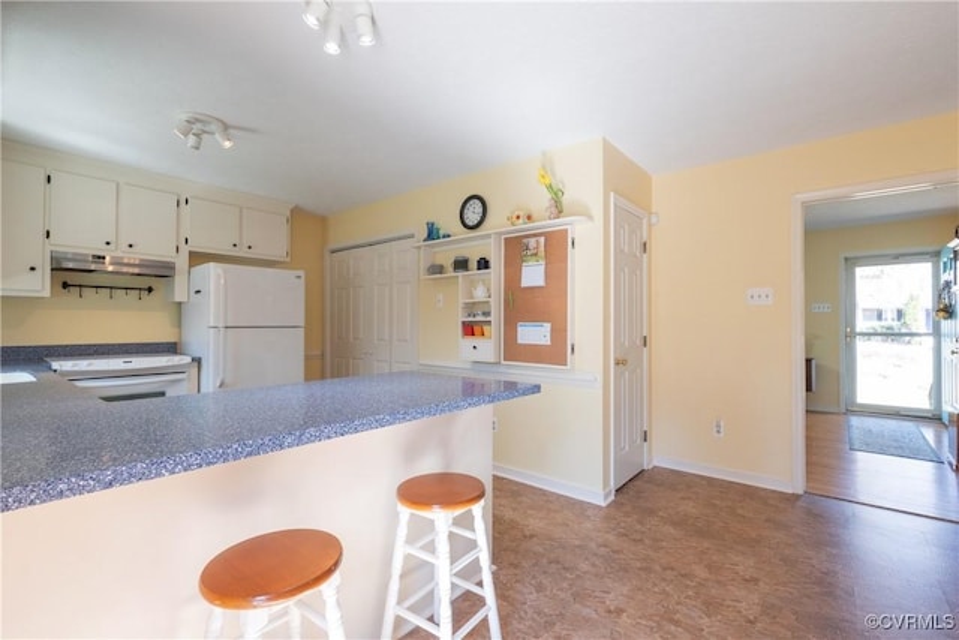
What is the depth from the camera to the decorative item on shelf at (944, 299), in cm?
411.7
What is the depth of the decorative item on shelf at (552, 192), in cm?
285.9
